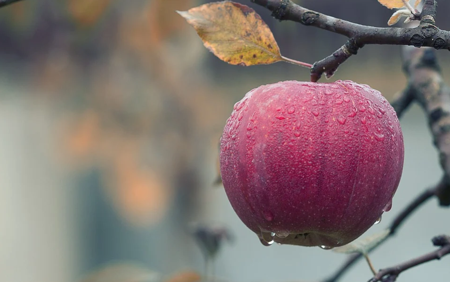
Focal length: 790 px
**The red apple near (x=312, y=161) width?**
0.076 m

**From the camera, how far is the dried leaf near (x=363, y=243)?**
0.406 m

